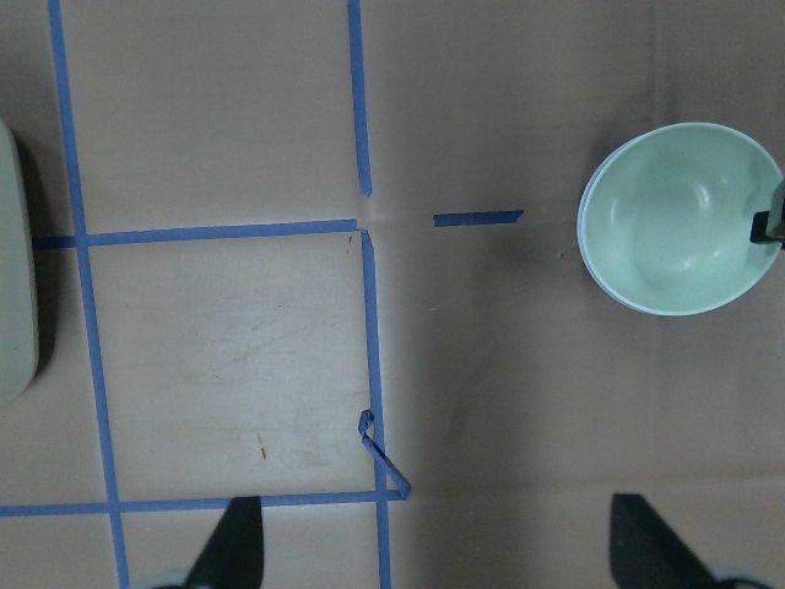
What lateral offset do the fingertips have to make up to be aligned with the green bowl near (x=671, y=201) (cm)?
right by 21.1 cm

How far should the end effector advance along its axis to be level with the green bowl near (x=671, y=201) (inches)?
~12.2 in

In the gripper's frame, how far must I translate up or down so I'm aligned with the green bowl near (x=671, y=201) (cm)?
up by 10.2 cm

